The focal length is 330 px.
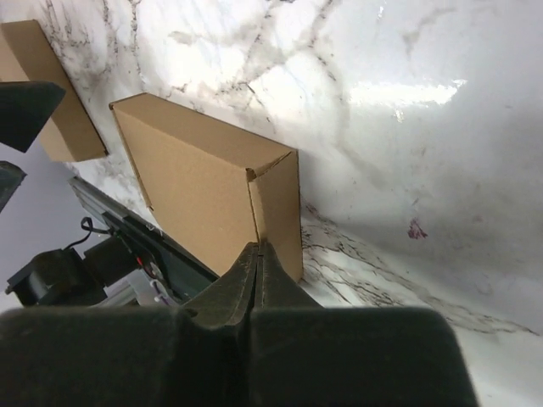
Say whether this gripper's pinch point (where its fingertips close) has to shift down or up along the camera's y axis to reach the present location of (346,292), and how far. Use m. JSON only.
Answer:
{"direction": "down", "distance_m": 0.026}

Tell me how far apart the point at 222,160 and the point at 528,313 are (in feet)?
0.393

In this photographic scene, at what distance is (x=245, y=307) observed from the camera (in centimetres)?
7.8

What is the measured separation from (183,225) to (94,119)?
0.198 meters

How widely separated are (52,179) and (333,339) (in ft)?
2.531

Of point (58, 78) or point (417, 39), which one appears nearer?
point (417, 39)

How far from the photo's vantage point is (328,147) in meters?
0.130

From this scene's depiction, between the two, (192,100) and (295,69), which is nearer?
(295,69)

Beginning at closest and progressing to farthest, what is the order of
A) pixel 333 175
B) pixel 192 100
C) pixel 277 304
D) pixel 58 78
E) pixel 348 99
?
pixel 277 304 < pixel 348 99 < pixel 333 175 < pixel 192 100 < pixel 58 78

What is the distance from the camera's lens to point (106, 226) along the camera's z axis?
59.5 centimetres

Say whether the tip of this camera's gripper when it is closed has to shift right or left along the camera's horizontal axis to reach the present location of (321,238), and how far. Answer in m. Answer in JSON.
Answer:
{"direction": "right", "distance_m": 0.030}

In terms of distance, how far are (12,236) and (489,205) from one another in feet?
2.597

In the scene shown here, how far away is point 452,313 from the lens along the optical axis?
0.128 m

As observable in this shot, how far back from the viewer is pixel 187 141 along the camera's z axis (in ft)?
0.509

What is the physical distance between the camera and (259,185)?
0.427ft

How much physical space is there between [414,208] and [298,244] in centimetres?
7.2

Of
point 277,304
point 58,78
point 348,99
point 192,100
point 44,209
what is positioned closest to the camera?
point 277,304

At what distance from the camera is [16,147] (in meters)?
0.265

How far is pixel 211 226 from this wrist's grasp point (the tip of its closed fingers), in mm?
43

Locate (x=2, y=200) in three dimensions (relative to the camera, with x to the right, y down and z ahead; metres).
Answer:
(-0.152, -0.003, 0.185)

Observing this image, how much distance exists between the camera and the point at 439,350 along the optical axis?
0.102ft

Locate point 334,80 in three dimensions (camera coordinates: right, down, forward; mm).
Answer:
(21, -42, 113)

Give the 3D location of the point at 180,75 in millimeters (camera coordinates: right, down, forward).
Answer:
(-51, -70, 180)

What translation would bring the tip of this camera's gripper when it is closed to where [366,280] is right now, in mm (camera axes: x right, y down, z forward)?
(49, 15, 6)

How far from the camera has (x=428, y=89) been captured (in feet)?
0.302

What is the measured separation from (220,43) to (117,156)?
244mm

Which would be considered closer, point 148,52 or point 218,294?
point 218,294
